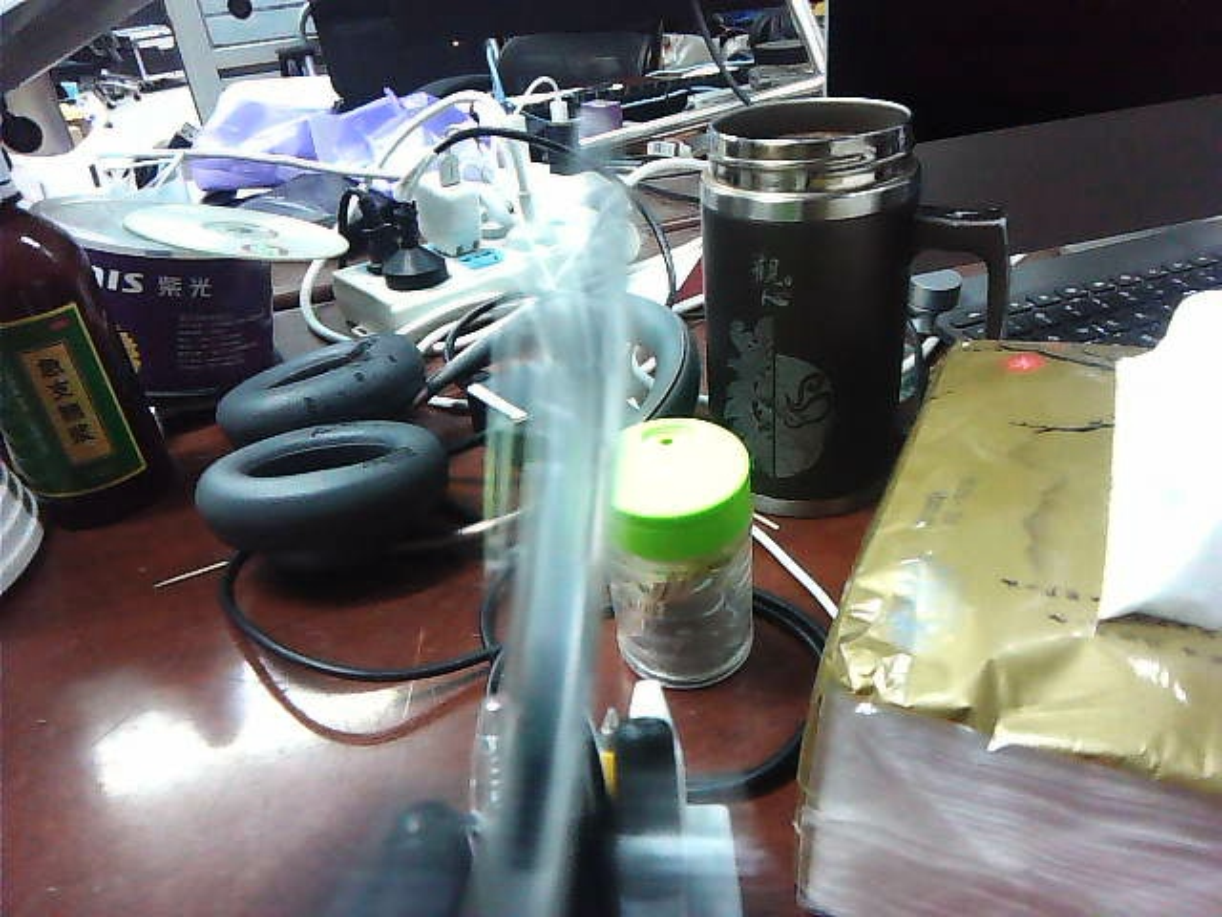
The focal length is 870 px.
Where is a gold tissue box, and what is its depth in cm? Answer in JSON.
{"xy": [1012, 554], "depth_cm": 19.5}
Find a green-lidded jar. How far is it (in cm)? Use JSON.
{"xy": [684, 554], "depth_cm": 25.4}
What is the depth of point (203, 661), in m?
0.334
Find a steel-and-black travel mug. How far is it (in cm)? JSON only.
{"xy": [814, 304], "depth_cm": 31.7}
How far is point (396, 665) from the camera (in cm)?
32.1
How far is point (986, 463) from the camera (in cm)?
22.6
